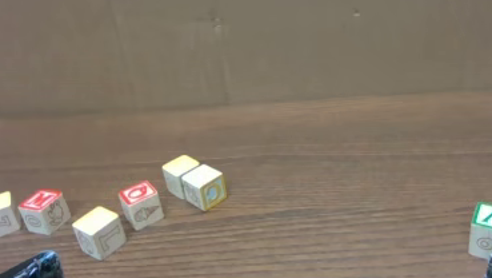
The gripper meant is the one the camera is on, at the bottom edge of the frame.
(1) How far away is the pale wooden block seen at x=98, y=227 from the hand's fingertips, in centimeters?
Solution: 32.0
